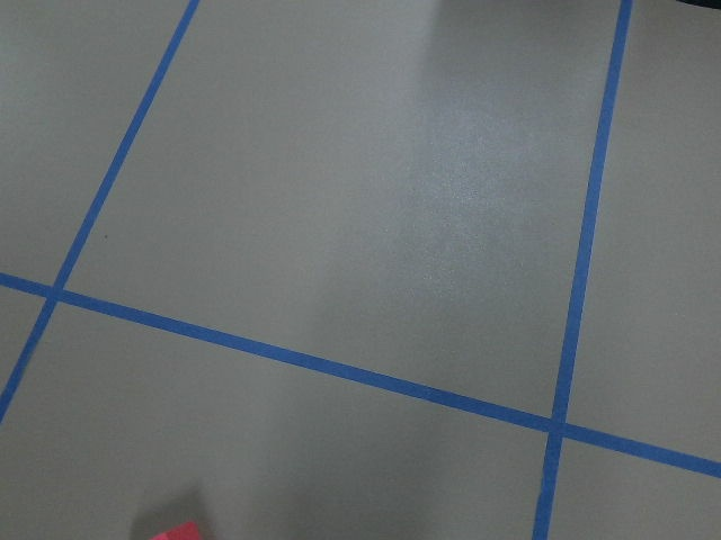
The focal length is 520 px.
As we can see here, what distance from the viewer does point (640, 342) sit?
0.38m

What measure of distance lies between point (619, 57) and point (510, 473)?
1.197 ft

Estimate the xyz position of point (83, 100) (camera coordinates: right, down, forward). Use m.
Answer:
(-0.257, -0.155, 0.481)

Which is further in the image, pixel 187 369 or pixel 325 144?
pixel 325 144

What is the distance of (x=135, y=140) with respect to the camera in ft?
1.52

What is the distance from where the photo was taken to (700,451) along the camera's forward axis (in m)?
0.36

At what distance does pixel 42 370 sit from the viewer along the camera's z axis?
403 mm

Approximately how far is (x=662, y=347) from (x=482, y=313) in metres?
0.13

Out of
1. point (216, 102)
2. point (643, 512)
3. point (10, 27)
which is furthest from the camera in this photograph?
point (10, 27)

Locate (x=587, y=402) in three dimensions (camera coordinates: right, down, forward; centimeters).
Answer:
(16.2, 9.6, 37.1)

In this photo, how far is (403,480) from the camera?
14.25 inches

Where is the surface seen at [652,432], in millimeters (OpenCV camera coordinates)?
(204, 115, 362)

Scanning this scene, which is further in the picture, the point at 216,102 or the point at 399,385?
the point at 216,102

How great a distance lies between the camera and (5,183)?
0.46 meters

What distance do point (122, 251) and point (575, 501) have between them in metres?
0.39

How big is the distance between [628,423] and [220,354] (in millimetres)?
300

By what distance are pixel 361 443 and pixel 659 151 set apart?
1.104 feet

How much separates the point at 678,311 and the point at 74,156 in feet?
1.69

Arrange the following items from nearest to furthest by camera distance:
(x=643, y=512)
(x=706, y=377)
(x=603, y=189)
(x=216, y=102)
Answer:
(x=643, y=512)
(x=706, y=377)
(x=603, y=189)
(x=216, y=102)

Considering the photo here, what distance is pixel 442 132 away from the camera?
446 millimetres

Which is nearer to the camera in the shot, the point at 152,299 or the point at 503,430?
the point at 503,430

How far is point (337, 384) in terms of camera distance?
386 mm

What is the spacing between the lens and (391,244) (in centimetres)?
41.7
